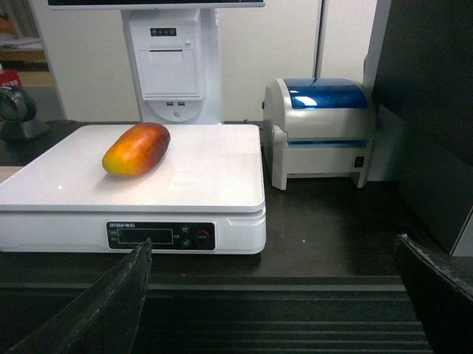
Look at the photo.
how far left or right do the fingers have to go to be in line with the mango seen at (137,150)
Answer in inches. Left 5.8 in
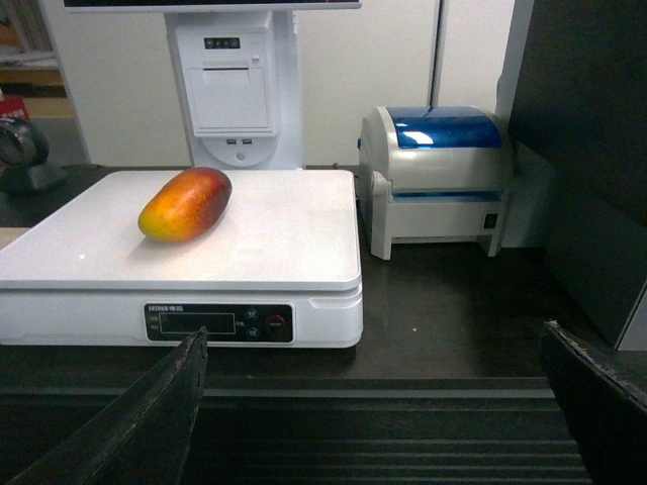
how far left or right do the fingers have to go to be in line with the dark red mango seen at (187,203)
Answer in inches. Left 5.8 in
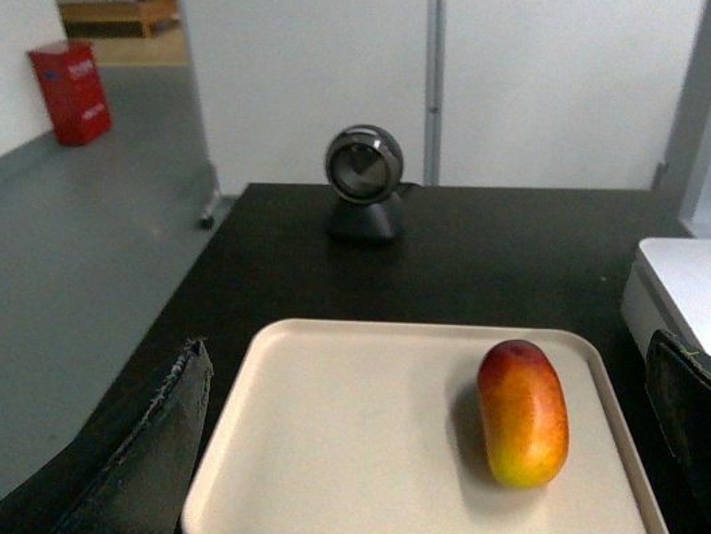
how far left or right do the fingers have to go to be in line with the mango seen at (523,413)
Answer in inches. Right 3.5 in
